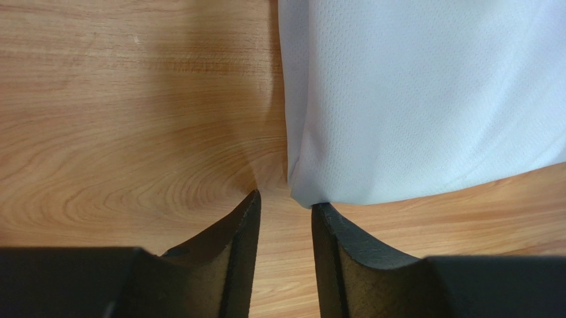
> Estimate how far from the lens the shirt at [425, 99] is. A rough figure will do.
That's 13 centimeters.
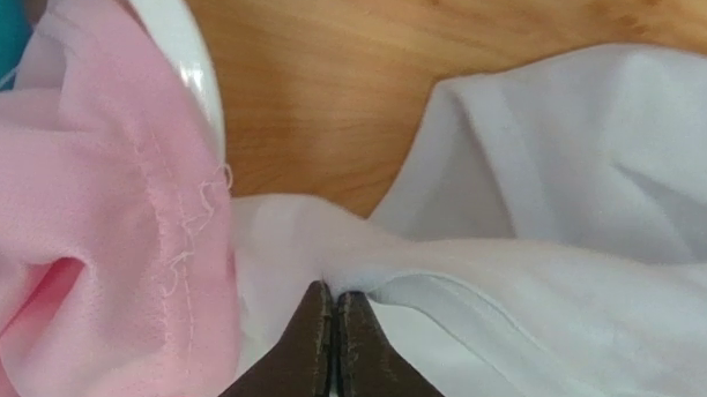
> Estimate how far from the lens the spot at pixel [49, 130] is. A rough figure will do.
That's 17 centimeters.
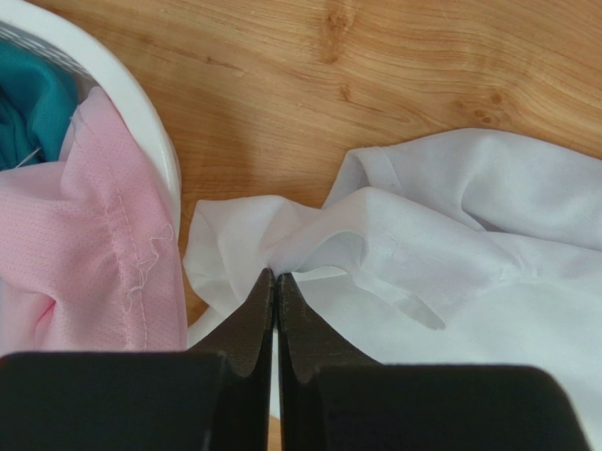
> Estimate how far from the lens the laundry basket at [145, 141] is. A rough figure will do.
That's 14 centimeters.
